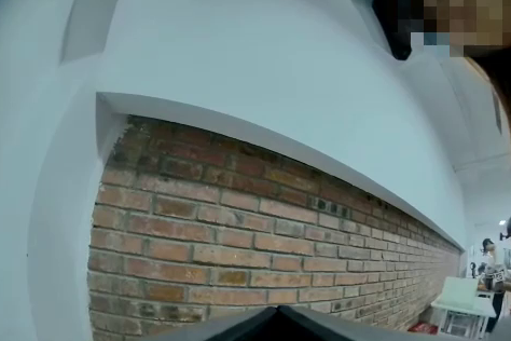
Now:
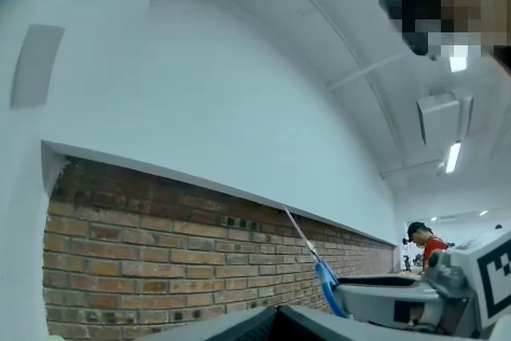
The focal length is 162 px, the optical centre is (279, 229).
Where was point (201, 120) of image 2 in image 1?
[293, 81]
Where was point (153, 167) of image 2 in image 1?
[243, 126]
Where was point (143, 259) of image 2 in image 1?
[222, 243]
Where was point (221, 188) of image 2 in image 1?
[320, 160]
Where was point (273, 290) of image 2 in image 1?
[358, 290]
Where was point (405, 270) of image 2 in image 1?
[472, 278]
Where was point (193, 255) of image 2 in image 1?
[280, 241]
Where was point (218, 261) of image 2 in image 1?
[306, 251]
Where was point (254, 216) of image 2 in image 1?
[345, 200]
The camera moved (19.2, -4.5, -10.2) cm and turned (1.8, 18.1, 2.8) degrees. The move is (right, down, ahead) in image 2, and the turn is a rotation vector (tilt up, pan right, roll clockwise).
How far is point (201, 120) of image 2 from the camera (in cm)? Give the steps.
In image 1: (293, 81)
Lens distortion: too large to triangulate
Depth ≈ 52.6 cm
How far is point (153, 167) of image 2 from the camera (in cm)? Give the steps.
In image 1: (243, 126)
Lens distortion: too large to triangulate
Depth ≈ 43.6 cm
